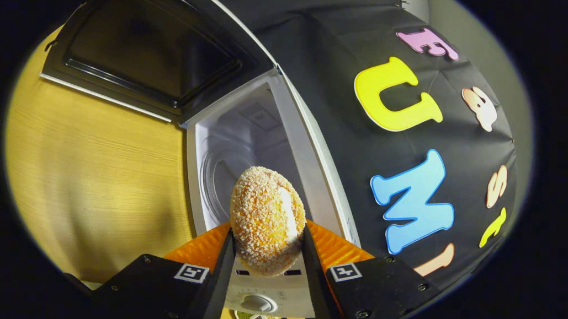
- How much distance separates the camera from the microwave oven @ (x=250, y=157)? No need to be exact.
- 397 millimetres
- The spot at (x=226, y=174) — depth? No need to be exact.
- 309 millimetres
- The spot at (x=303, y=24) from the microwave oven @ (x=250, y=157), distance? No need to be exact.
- 741 millimetres
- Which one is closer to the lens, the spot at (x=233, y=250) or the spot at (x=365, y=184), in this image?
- The spot at (x=233, y=250)
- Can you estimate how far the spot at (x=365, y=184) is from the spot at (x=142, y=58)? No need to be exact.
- 625 millimetres
